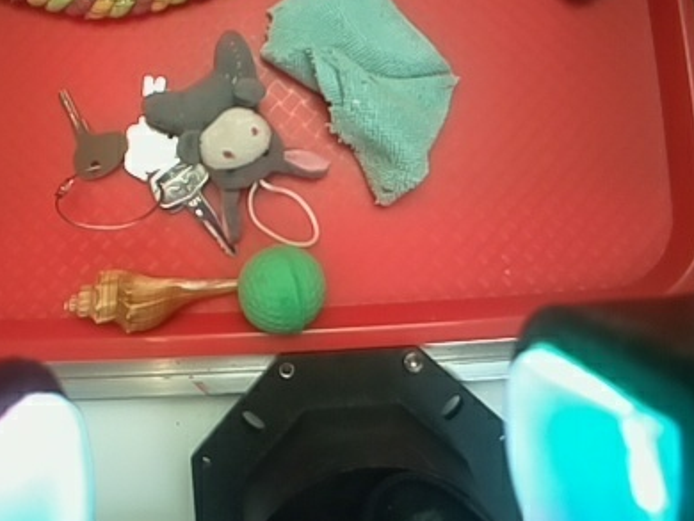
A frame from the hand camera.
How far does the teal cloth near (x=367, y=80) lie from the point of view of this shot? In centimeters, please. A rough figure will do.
That's 29 centimeters.
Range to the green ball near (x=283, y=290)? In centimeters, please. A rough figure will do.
I'd say 27 centimeters.
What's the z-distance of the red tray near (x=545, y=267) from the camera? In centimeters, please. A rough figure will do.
The camera is 29 centimeters from the red tray near (x=545, y=267).
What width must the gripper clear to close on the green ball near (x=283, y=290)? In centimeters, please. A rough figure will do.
Roughly 4 centimeters.
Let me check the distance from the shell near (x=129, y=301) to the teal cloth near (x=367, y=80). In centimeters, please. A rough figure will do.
Just about 16 centimeters.
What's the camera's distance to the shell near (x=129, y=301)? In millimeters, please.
Roughly 277 millimeters from the viewpoint.
